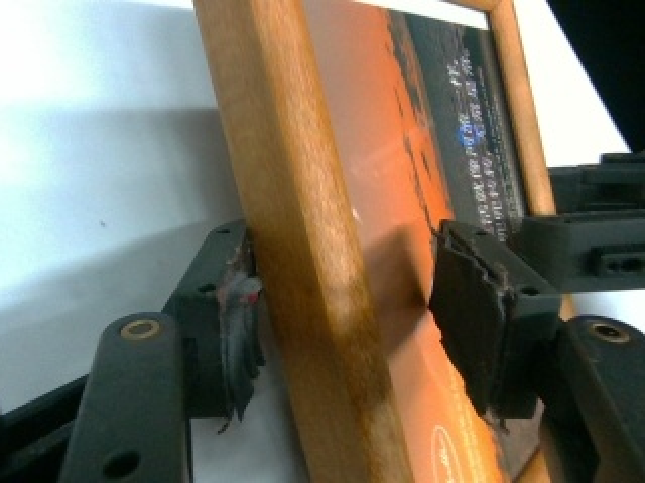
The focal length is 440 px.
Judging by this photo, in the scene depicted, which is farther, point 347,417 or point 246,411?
point 246,411

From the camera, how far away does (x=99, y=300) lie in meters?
0.10

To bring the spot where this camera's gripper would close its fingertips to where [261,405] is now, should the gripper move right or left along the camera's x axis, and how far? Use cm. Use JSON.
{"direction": "left", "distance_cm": 2.1}

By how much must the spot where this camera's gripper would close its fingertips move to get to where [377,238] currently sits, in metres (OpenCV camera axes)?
(0.007, -0.008, -0.014)

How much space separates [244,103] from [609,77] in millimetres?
520

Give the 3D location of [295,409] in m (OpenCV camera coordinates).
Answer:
(-0.006, 0.034, 0.087)

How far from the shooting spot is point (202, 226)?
0.12m

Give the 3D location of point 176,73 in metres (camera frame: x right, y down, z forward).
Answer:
(-0.045, -0.051, 0.132)

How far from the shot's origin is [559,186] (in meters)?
0.18

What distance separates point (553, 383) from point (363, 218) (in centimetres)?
4.8

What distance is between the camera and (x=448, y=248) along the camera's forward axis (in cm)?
8.9

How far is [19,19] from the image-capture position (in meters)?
0.11

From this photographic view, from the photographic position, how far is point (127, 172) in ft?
0.36

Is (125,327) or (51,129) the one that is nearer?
(125,327)

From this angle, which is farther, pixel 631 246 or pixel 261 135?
pixel 631 246

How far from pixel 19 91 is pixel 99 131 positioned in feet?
0.06

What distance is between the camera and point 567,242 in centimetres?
13.0

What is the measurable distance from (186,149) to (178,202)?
0.69 inches

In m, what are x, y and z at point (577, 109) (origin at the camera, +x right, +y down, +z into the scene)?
(0.214, -0.111, 0.374)

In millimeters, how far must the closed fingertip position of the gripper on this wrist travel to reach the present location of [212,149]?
54

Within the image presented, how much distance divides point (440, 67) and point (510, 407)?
9.4 centimetres

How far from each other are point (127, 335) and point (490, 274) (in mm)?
60

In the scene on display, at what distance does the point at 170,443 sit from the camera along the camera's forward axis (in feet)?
0.15

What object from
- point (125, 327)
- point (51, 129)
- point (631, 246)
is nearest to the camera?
point (125, 327)

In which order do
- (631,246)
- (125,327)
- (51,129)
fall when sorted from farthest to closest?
(631,246)
(51,129)
(125,327)

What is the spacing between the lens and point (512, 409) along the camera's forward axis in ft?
0.25

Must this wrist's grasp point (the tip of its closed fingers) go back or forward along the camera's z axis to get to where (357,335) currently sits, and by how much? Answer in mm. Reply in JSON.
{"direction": "back", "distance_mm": 37}
